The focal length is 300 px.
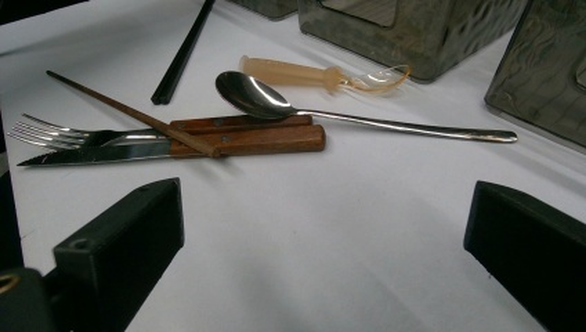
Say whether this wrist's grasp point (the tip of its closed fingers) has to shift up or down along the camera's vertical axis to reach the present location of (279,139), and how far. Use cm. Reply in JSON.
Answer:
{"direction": "up", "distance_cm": 2.3}

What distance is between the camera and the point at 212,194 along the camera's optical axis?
172mm

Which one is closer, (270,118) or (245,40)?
(270,118)

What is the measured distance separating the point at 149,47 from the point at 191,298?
0.281 meters

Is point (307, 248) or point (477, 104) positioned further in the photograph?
point (477, 104)

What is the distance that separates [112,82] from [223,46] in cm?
10.8

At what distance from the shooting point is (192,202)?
16.9 centimetres

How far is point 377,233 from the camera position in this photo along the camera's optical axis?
0.144 metres

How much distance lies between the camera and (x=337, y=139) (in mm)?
190

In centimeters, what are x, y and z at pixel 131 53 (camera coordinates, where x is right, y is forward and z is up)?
(-16.8, 31.2, 11.8)

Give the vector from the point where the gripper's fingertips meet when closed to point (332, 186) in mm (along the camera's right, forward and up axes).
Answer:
(13, 53, -4)

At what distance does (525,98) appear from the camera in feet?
0.563

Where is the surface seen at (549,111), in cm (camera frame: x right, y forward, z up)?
(14.3, 16.6, 3.0)

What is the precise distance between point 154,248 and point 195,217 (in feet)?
0.304

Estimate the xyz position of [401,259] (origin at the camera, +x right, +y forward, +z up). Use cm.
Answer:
(4.9, 13.4, -4.2)

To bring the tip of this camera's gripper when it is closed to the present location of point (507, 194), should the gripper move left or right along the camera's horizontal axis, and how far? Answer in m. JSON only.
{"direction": "right", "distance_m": 0.048}

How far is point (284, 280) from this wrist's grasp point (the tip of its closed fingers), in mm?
51

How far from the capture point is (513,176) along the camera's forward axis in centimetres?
15.7

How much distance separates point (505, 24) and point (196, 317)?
0.984 ft

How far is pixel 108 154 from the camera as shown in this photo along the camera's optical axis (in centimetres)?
19.6

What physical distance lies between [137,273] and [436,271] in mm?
117

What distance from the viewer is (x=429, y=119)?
19.3 centimetres

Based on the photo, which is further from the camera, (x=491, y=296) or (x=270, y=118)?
(x=270, y=118)

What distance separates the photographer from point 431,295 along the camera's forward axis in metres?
0.123

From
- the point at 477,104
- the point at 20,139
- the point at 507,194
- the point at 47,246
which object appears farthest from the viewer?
the point at 20,139

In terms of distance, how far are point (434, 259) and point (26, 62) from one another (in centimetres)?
43.1

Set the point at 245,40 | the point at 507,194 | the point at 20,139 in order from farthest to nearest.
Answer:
the point at 245,40 > the point at 20,139 > the point at 507,194
